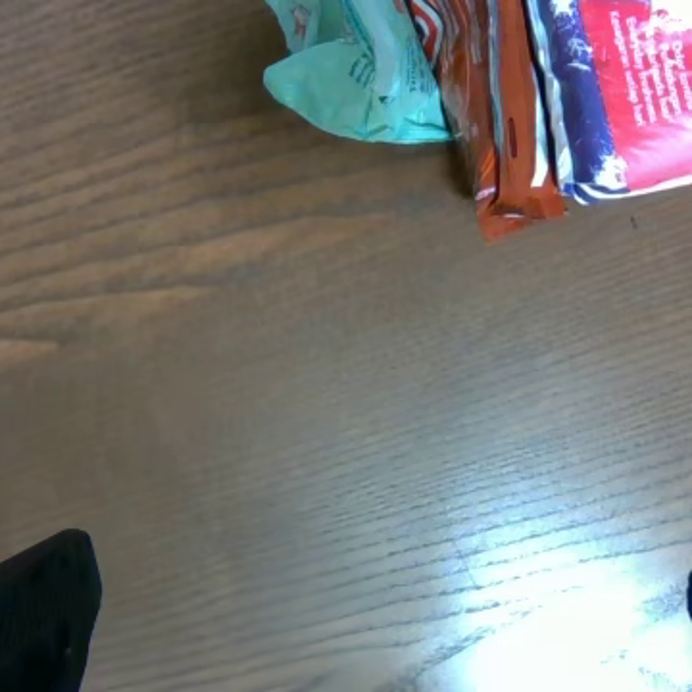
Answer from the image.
Forward distance along the approach axis, fingertips to the teal packet? Answer in mm. Just the number.
173

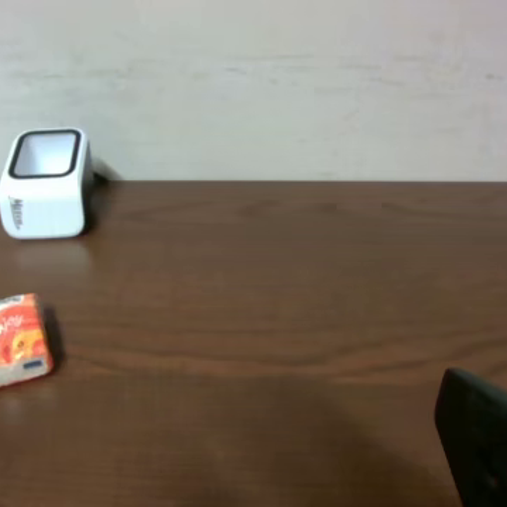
Forward distance along the approach axis, fingertips to the orange Kleenex pack? Answer in mm. Just the number.
178

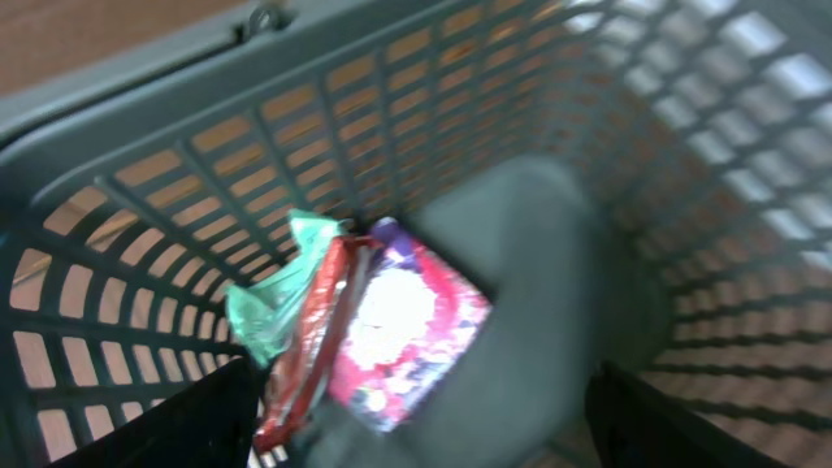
Forward distance along the approach axis, fingertips to the grey basket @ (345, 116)? Answer in mm. Just the number.
181

